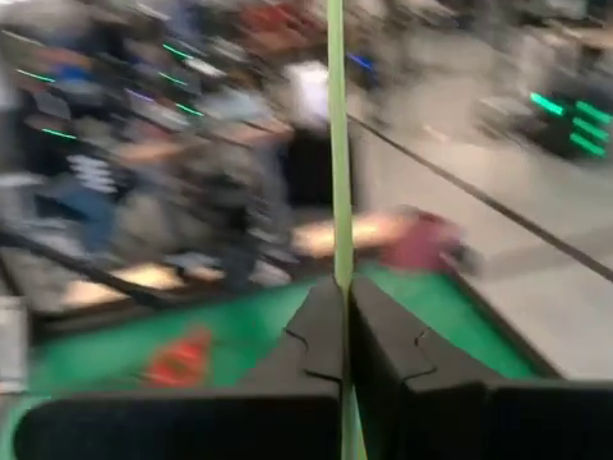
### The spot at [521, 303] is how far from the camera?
The spot at [521, 303] sits about 73.4 inches away.

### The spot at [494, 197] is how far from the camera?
The spot at [494, 197] sits about 109.7 inches away.

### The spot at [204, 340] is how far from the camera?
The spot at [204, 340] sits about 26.7 inches away.

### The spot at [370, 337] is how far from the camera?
The spot at [370, 337] sits about 2.9 inches away.

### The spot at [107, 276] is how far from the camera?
The spot at [107, 276] sits about 27.3 inches away.

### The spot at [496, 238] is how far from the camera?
The spot at [496, 238] sits about 92.4 inches away.

